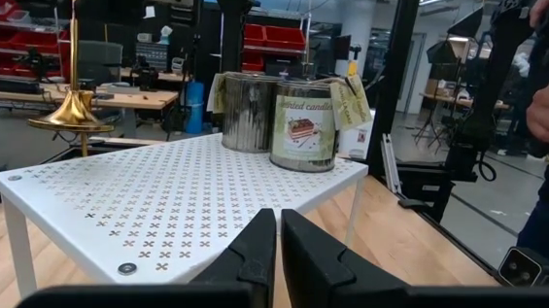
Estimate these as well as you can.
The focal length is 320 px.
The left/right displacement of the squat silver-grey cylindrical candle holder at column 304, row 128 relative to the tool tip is 4.5 cm right.
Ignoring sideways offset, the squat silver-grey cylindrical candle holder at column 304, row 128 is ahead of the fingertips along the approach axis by 22.3 cm.
